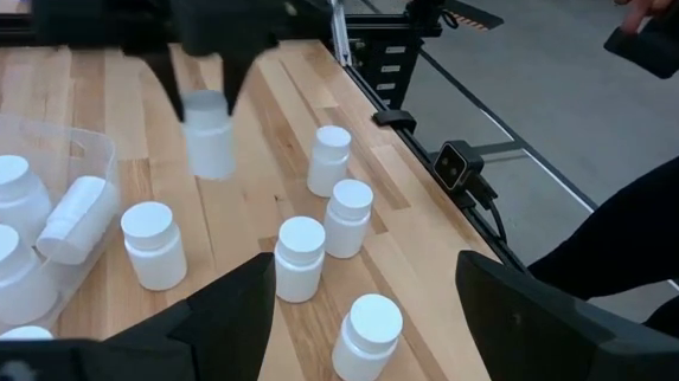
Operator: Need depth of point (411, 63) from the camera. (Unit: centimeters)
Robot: 87.2
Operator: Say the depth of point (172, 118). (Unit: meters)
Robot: 0.492
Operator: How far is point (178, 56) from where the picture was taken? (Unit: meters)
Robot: 0.622
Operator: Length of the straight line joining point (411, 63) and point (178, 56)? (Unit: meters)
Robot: 0.495
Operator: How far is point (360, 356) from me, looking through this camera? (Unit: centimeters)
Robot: 25.1
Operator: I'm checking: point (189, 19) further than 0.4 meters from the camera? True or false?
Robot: False
